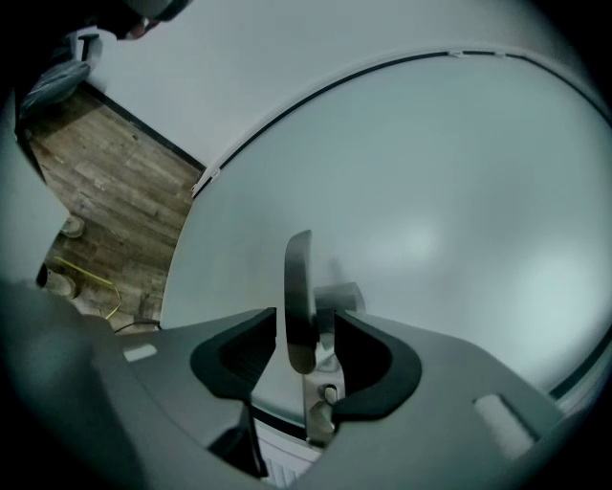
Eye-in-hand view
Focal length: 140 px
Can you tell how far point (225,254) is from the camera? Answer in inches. 11.9 in.
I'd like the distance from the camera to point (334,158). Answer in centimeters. 21.9 cm.
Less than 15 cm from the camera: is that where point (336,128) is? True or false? False.
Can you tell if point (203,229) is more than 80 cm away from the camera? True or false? False.
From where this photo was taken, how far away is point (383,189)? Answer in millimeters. 157 mm.
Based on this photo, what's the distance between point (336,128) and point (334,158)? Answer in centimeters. 10.4 cm.
